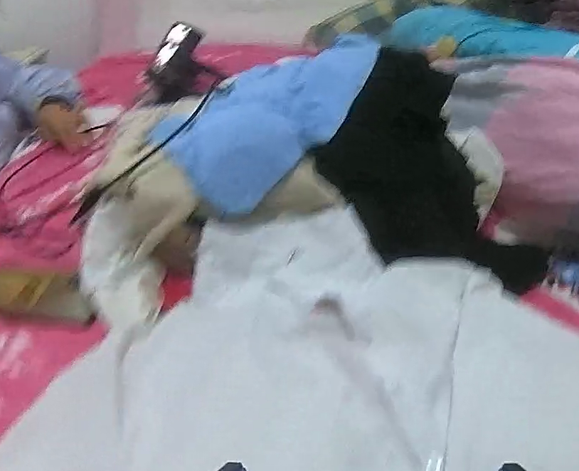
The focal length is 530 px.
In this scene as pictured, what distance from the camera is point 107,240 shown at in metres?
0.517

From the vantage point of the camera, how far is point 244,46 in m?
1.365

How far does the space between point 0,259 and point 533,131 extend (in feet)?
2.091

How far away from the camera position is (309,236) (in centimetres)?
53.2

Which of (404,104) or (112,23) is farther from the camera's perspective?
(112,23)

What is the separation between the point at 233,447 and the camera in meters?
0.363

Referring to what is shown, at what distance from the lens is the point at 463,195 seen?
0.562 meters

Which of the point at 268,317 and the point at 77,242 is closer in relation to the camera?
the point at 268,317

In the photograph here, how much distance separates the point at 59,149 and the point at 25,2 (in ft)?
2.575

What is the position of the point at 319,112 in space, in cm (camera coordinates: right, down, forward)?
(2.8, -12.9, 54.7)

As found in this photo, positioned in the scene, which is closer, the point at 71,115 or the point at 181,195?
the point at 181,195

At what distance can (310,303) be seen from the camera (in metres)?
0.488

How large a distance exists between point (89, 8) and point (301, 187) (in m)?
1.162

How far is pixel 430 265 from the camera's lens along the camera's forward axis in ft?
1.721

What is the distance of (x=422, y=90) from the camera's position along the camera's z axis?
57.9 centimetres

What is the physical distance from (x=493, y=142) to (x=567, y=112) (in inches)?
4.11

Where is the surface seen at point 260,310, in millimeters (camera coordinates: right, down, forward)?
(-26, 67, 481)

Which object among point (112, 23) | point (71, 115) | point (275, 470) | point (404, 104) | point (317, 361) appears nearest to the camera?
point (275, 470)

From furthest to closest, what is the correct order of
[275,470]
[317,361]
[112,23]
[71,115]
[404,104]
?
[112,23] > [71,115] > [404,104] > [317,361] > [275,470]

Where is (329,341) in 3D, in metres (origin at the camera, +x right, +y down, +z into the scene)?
(0.034, 0.091, 0.453)

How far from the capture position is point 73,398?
38.9cm

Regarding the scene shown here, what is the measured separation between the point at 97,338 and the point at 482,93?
0.528 m

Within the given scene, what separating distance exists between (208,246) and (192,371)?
127mm
